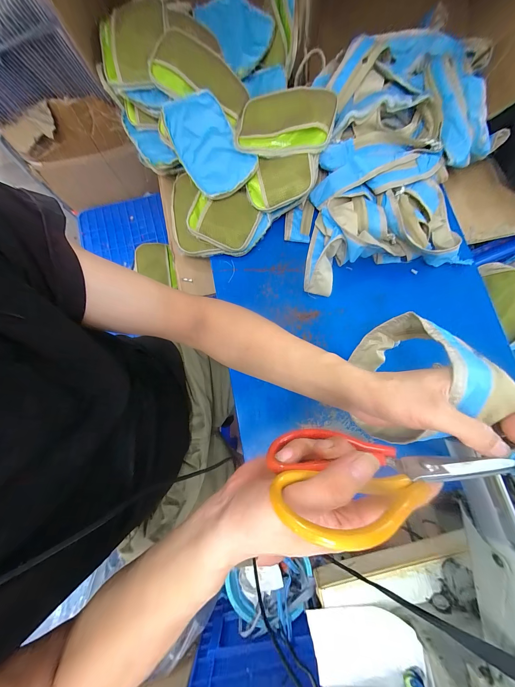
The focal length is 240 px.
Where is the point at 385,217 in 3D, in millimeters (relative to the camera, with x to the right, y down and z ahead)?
(246, -242, 460)

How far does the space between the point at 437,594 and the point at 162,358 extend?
563 mm

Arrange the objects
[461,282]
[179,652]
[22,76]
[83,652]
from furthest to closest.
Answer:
1. [179,652]
2. [22,76]
3. [461,282]
4. [83,652]

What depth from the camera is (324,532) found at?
0.139m

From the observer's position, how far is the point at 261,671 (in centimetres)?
63.0

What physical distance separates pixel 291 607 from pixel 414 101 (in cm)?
133.9

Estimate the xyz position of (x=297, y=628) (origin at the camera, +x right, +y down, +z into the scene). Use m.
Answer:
(0.119, 0.841, 0.704)

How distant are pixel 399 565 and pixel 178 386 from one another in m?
0.450

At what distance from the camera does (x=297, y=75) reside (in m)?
0.571

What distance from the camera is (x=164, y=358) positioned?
491 millimetres

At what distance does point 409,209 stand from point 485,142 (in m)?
0.245

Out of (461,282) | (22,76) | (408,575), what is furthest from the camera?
(22,76)

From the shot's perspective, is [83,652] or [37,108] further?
[37,108]

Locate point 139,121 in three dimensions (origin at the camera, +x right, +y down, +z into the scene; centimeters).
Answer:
(-26.8, -50.1, 53.8)

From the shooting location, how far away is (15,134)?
70.4 centimetres

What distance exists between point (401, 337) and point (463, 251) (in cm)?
30.4

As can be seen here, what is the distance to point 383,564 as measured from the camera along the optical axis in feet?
1.132

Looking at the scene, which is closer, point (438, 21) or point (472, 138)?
point (472, 138)

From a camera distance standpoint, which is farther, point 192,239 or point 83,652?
point 192,239

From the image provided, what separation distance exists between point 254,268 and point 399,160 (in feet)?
1.142

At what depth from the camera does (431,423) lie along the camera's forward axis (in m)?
0.197

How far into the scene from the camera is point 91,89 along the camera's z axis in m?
0.653

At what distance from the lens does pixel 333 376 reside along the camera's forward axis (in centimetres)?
25.3
